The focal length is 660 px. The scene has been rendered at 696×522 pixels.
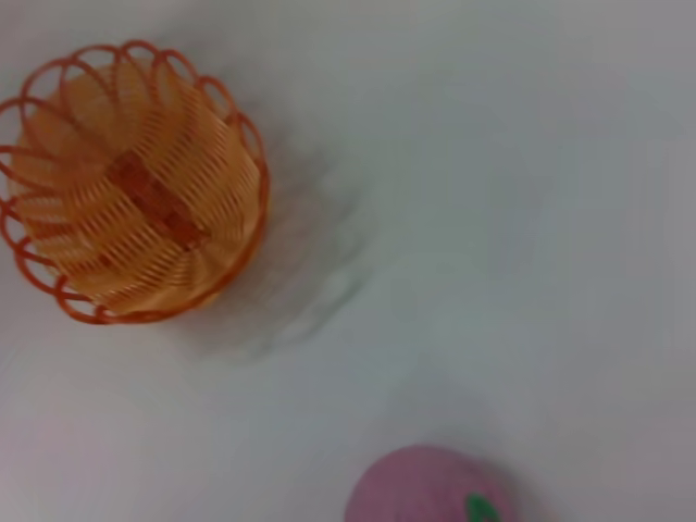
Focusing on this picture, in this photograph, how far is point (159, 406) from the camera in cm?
31.2

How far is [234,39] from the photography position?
1.284 feet

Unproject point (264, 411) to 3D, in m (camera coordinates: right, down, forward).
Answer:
(-0.041, 0.067, 0.298)

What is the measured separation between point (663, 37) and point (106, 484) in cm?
33.6

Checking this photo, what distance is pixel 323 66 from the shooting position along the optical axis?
367mm

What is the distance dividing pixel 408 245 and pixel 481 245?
0.03 metres

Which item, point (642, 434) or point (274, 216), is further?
point (274, 216)

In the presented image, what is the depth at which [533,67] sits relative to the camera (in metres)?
0.33

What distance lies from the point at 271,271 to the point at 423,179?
0.288 feet

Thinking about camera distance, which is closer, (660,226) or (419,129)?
(660,226)

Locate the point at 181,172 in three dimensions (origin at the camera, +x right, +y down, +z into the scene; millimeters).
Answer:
(-92, -48, 351)

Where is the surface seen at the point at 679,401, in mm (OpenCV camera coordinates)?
(126, 54, 260)

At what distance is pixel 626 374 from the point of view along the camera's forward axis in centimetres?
26.8

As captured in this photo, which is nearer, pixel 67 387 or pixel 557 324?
pixel 557 324

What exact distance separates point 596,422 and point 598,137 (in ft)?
0.43

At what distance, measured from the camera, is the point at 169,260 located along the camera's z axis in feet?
1.10

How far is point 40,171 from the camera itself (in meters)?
0.37

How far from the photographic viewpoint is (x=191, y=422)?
305 mm

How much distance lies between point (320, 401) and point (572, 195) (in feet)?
0.48

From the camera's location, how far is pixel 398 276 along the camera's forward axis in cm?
30.8

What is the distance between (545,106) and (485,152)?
0.04m
